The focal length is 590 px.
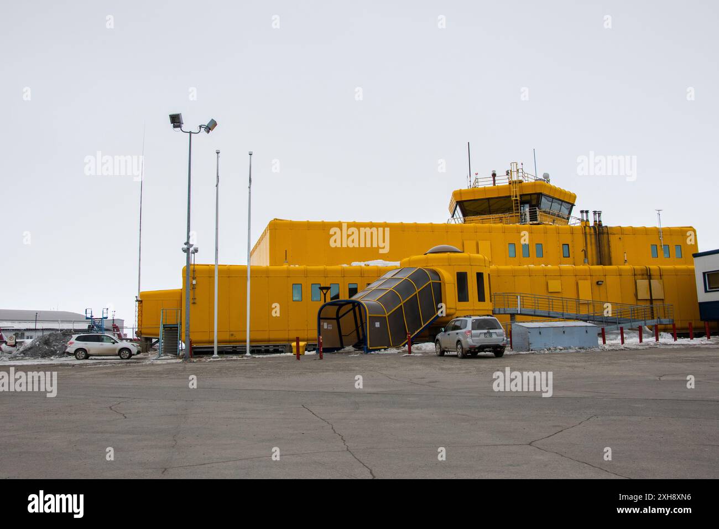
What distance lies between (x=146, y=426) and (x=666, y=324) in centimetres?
3671

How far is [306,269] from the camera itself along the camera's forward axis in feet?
114

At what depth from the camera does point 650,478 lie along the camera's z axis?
561cm

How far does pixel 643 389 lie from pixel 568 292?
2673 cm

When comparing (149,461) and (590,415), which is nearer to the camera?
(149,461)

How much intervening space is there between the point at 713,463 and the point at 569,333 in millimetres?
22215

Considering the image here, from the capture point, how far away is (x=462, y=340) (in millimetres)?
22688

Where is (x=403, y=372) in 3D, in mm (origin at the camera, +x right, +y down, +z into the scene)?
(1345, 3300, 18141)

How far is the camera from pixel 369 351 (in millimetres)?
27703

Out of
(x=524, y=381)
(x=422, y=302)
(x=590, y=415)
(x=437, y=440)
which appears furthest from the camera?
(x=422, y=302)

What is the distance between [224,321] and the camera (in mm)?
33062

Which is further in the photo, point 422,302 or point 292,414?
point 422,302

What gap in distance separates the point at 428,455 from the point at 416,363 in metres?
15.0

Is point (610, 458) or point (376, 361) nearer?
point (610, 458)

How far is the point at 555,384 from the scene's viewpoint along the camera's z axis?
551 inches

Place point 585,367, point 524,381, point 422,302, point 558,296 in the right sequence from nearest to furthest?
point 524,381, point 585,367, point 422,302, point 558,296

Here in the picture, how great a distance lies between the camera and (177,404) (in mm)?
11508

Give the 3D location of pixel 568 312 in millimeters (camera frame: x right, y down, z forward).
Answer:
(12952, 2985, 36781)

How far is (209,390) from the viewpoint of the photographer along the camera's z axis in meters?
13.9

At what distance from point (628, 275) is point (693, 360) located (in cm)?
2051

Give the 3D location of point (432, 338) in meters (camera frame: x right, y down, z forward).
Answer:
(4.24, 4.26, 34.31)

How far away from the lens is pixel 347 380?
16.0 m

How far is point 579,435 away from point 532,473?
90.1 inches
